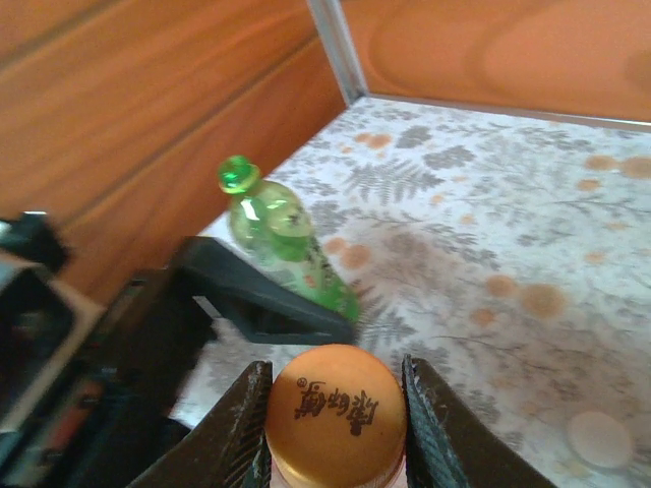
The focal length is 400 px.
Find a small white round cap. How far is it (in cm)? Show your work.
Location: (600, 438)
Edges: (600, 412), (600, 467)
Size in the image = 467 − 412 = 55 px
Actual size ≈ 3.8 cm
Distance = focal length × actual size / size in the image = 400 × 3.8 / 55 = 27.6 cm
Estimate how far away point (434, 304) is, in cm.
40.9
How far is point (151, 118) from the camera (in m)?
0.631
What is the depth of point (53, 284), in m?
0.130
